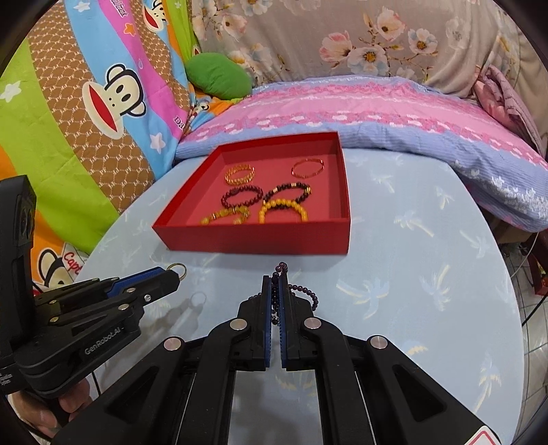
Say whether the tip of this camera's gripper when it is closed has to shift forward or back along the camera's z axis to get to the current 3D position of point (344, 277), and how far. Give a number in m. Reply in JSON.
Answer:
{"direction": "forward", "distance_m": 0.068}

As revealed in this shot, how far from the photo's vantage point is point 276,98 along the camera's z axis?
0.722 m

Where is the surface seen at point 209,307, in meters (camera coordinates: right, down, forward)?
(-0.069, 0.081, 0.206)

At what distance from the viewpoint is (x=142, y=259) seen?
0.281 metres

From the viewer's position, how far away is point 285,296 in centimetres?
9.6

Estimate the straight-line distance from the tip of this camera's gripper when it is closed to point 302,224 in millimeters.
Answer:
78

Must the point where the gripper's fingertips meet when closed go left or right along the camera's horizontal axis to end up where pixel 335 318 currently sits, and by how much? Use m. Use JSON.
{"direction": "right", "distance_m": 0.052}

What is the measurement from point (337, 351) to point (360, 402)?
0.86 inches

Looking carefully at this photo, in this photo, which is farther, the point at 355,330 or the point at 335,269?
the point at 335,269

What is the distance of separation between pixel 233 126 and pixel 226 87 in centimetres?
43.4

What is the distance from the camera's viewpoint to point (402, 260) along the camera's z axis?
19.2 cm

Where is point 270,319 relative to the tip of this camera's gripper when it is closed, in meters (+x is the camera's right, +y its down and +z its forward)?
(-0.003, 0.001, -0.045)

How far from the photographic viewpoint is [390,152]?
1.136ft

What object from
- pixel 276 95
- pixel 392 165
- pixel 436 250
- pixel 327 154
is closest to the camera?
pixel 436 250

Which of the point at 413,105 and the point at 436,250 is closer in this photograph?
the point at 436,250

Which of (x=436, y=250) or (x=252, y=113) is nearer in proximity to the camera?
(x=436, y=250)

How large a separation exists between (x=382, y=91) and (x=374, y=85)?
0.125 meters

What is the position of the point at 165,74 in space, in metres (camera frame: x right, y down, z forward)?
(-0.361, -0.514, 0.490)

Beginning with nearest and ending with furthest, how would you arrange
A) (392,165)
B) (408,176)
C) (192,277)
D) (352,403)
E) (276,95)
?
(352,403) < (192,277) < (408,176) < (392,165) < (276,95)

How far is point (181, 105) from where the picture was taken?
1.872 ft

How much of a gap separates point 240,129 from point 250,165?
0.167 meters

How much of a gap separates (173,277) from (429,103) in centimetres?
92.7

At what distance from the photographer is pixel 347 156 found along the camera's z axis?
1.181 ft

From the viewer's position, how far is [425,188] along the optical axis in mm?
259

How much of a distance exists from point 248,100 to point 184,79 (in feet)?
1.000

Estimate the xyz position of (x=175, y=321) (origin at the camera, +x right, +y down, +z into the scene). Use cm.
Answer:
(-10.9, 10.0, 19.9)

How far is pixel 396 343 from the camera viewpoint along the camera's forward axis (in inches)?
5.46
